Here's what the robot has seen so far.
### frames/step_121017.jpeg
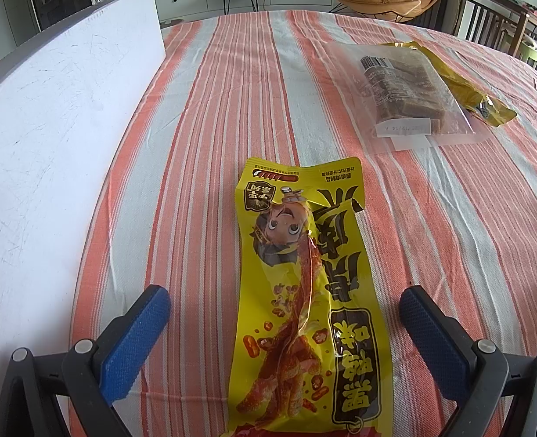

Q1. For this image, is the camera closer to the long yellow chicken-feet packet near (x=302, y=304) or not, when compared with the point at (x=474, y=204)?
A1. Yes

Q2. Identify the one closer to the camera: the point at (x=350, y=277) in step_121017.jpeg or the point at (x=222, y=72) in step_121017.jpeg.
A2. point at (x=350, y=277) in step_121017.jpeg

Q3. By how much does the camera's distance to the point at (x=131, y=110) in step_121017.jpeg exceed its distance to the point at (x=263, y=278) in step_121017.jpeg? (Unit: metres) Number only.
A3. 0.086

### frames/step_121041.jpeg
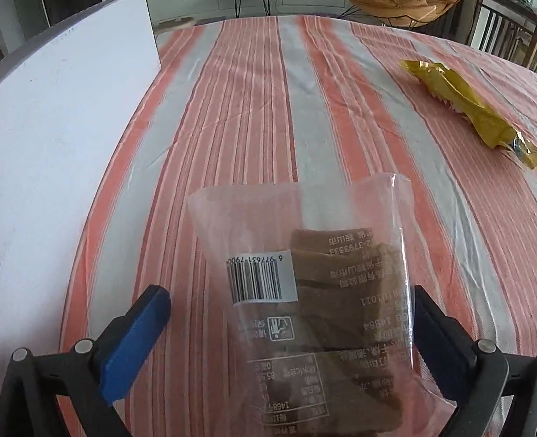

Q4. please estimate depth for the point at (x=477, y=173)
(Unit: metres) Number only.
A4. 0.148

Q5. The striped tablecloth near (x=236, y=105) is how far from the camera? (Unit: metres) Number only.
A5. 0.194

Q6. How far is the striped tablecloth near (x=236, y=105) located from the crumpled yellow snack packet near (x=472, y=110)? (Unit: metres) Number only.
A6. 0.198

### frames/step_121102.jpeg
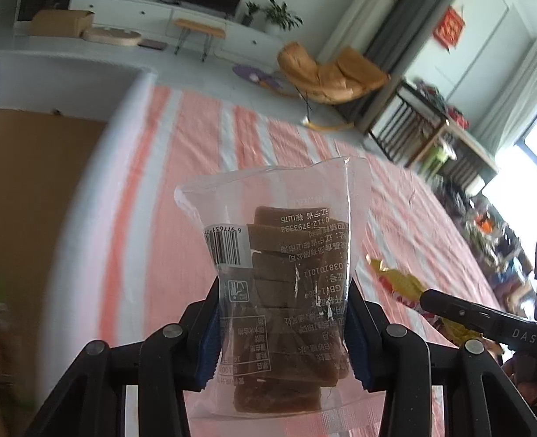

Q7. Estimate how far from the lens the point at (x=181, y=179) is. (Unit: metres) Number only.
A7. 0.353

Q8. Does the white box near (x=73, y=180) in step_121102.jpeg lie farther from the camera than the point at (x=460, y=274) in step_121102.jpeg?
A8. No

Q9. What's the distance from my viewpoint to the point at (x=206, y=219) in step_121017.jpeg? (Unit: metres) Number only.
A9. 0.136

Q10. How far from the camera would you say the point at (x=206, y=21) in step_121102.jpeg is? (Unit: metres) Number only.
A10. 1.988

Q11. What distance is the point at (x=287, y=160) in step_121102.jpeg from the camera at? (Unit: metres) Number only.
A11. 0.499

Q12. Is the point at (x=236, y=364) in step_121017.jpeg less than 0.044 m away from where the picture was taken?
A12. No

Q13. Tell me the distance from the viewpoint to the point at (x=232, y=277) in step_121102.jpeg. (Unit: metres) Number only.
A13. 0.099

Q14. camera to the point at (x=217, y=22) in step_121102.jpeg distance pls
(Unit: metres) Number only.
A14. 2.019

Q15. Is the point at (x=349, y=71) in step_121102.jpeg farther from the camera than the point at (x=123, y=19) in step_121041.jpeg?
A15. Yes

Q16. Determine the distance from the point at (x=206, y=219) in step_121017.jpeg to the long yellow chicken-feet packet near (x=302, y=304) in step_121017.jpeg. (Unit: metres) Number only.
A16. 0.067

